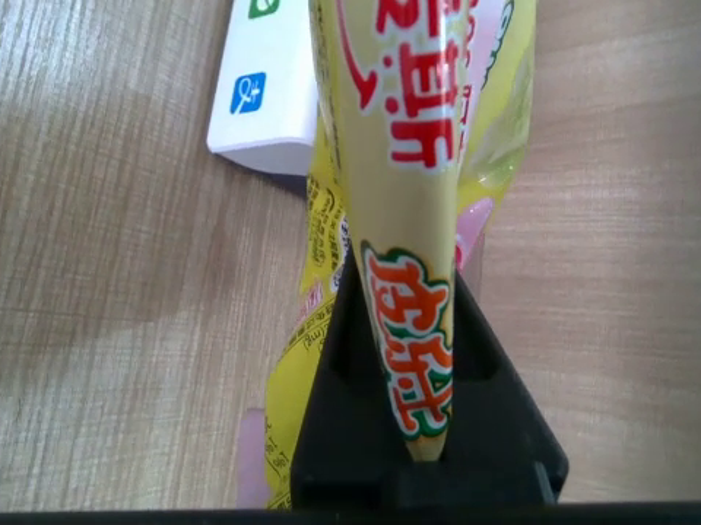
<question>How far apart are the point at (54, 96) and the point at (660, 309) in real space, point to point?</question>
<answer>Around 436 millimeters</answer>
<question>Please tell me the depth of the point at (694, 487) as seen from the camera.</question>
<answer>Around 358 millimeters</answer>
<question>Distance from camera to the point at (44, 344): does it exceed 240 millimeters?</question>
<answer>Nope</answer>
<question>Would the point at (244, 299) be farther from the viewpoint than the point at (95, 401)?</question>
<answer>Yep</answer>
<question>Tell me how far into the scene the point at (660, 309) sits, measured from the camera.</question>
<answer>Around 391 millimeters</answer>
